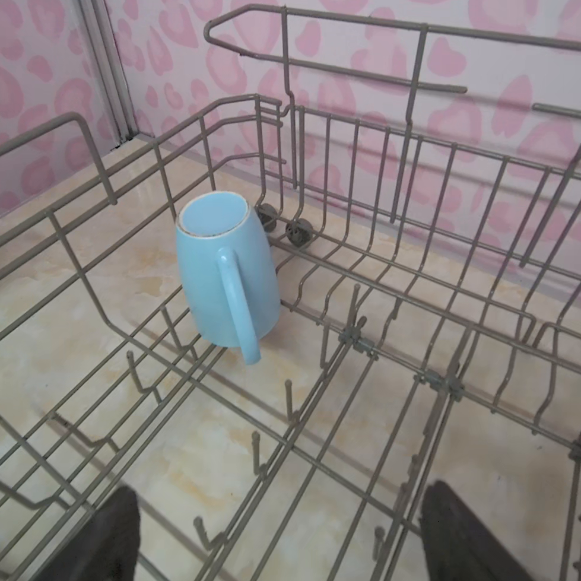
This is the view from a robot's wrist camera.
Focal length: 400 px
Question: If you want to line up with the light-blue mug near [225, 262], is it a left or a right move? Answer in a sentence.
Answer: Relative to my fingers, the light-blue mug near [225, 262] is on my left.

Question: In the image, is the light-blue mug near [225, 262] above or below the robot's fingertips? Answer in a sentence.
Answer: In the image, the light-blue mug near [225, 262] is above the robot's fingertips.

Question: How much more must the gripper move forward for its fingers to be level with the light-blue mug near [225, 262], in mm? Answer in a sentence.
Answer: The approach depth from the fingertips to the light-blue mug near [225, 262] is about 198 millimeters.

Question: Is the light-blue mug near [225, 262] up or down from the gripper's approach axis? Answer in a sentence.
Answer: To aim directly at the light-blue mug near [225, 262], the end effector must shift, in its own frame, down.

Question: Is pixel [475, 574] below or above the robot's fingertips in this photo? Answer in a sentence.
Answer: Pixel [475, 574] appears below the robot's fingertips in the photo.

